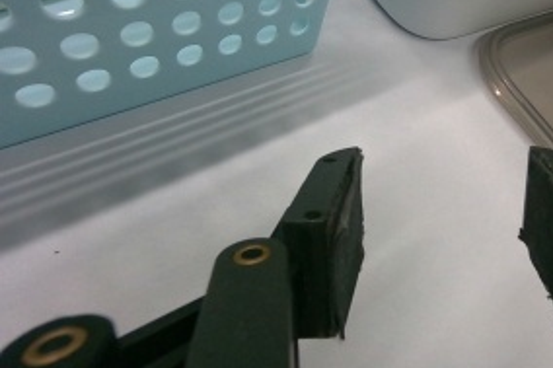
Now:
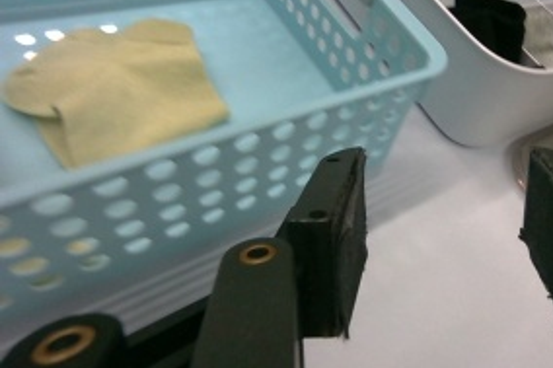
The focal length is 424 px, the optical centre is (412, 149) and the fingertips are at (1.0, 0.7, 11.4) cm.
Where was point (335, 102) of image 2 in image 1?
out of view
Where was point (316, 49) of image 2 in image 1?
out of view
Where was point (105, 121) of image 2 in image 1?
out of view
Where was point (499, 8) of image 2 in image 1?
out of view
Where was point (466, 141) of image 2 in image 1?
[421, 30]
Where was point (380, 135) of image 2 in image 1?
[300, 0]
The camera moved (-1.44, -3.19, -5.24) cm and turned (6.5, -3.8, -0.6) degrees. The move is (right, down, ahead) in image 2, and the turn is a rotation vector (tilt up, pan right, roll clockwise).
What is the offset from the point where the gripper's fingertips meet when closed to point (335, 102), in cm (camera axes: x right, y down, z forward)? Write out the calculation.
Same point in image 1: out of view, so can't triangulate
Estimated depth ≈ 16.5 cm
Right of the camera = (x − centre x) × depth ÷ focal length = (335 − 412) × 16.5 ÷ 424 = -3.0 cm
Down from the camera = (y − centre y) × depth ÷ focal length = (102 − 149) × 16.5 ÷ 424 = -1.8 cm
From the fingertips = (right, down, depth) − fingertips = (-3.0, -1.8, 16.5) − (1.0, 0.7, 11.4) = (-4.0, -2.5, 5.1) cm
Between the fingers? no
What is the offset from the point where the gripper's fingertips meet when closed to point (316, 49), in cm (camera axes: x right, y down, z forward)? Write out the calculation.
Same point in image 1: out of view, so can't triangulate
Estimated depth ≈ 28.5 cm
Right of the camera = (x − centre x) × depth ÷ focal length = (316 − 412) × 28.5 ÷ 424 = -6.5 cm
Down from the camera = (y − centre y) × depth ÷ focal length = (49 − 149) × 28.5 ÷ 424 = -6.7 cm
From the fingertips = (right, down, depth) − fingertips = (-6.5, -6.7, 28.5) − (1.0, 0.7, 11.4) = (-7.5, -7.4, 17.1) cm
Between the fingers? no
